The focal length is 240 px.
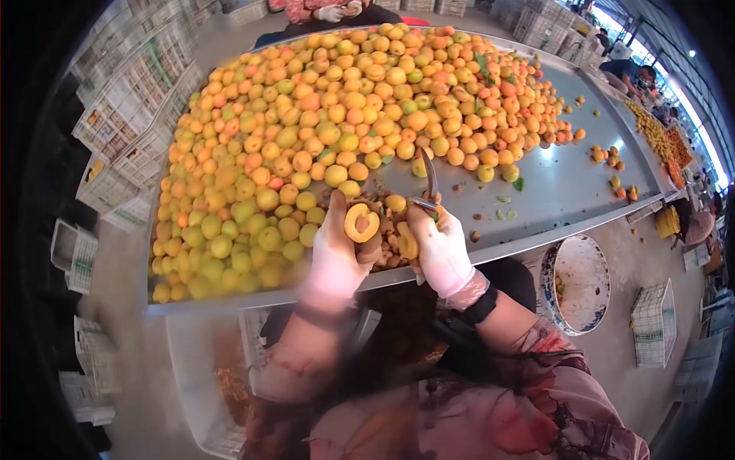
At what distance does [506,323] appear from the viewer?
0.840 ft

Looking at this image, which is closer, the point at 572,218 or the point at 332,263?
the point at 332,263

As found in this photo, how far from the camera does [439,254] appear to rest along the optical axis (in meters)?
0.266

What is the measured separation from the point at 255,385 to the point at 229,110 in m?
0.624

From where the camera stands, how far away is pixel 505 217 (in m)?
0.490

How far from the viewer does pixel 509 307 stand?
26.5cm

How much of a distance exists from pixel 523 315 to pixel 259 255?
43.2 centimetres

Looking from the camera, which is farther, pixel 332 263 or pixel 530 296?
pixel 530 296

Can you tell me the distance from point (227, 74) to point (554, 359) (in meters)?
0.945

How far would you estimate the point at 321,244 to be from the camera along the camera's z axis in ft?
0.899

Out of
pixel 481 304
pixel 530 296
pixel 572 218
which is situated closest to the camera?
pixel 481 304

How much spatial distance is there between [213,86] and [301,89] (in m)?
0.299

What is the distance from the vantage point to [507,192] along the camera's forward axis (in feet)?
1.698

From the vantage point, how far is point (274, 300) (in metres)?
0.384

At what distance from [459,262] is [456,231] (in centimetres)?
3.9

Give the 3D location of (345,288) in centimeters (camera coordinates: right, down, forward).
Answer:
(-4.9, 6.4, 29.0)

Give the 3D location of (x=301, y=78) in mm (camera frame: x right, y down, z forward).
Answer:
(-209, -401, 470)

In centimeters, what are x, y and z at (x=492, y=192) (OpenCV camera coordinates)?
(25.9, -10.7, 51.5)

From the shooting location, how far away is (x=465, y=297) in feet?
0.887

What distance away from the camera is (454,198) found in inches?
19.80

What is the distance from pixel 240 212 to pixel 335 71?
392 millimetres

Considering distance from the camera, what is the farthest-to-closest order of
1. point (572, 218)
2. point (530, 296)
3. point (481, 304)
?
point (572, 218)
point (530, 296)
point (481, 304)
